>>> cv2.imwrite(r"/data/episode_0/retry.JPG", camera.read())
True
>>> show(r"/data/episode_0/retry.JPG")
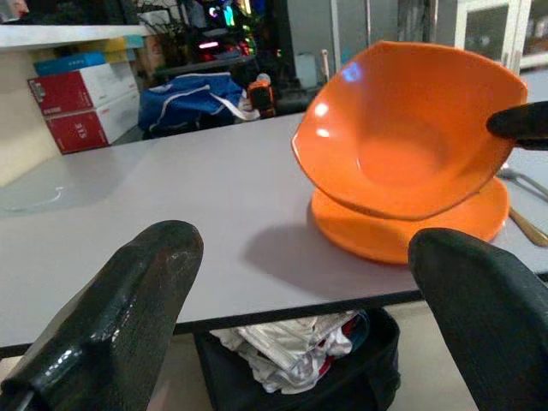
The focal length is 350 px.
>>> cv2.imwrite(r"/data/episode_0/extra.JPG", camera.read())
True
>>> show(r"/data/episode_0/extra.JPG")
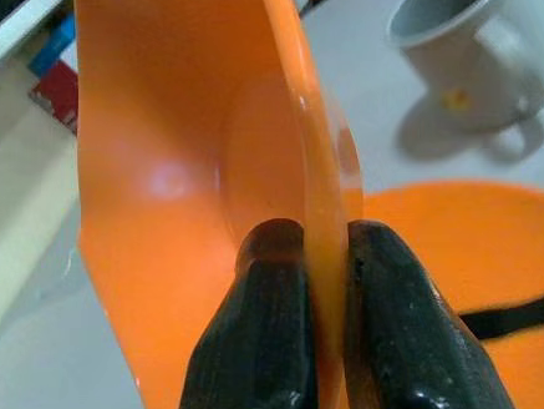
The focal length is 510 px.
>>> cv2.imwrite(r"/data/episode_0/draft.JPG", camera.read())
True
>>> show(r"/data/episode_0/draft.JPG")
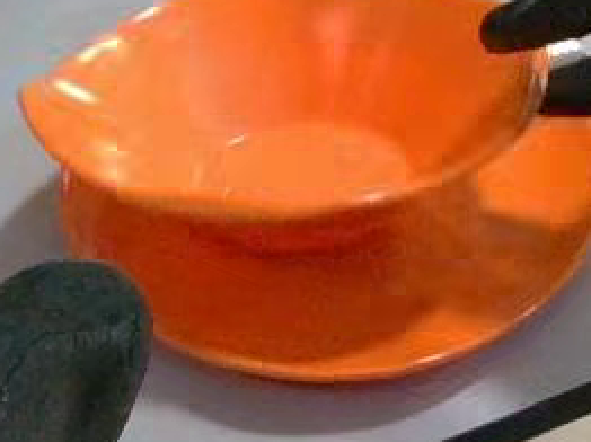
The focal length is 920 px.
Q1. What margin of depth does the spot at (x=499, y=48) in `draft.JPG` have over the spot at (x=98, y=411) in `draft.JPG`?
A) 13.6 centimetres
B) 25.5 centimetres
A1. B

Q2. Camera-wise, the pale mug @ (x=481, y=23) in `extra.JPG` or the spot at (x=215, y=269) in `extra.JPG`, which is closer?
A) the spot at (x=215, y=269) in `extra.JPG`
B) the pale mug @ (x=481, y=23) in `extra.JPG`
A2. A

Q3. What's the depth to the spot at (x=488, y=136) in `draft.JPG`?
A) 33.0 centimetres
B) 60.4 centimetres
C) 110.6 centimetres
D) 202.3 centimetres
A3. A

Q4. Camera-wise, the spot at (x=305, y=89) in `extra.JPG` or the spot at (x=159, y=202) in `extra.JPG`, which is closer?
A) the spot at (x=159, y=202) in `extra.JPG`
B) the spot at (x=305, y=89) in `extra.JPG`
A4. B

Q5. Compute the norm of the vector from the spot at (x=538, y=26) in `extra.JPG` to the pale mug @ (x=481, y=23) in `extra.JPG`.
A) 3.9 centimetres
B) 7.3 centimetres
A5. A

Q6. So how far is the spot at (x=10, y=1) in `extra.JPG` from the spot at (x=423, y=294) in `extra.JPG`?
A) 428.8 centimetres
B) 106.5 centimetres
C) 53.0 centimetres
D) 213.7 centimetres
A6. B

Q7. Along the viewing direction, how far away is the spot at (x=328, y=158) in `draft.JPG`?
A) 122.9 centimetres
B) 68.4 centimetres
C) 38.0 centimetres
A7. C

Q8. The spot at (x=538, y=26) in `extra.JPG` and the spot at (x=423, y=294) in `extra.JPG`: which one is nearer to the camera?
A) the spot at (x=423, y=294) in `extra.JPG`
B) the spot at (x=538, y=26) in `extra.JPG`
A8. A

